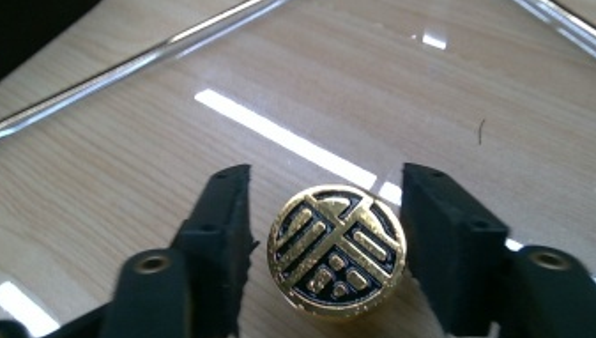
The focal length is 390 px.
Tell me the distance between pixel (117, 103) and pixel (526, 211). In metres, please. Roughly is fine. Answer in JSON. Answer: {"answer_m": 0.16}
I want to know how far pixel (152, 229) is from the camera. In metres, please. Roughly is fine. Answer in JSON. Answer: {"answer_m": 0.13}
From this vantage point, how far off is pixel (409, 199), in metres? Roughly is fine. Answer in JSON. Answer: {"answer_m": 0.09}
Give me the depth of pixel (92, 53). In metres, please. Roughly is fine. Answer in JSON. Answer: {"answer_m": 0.18}
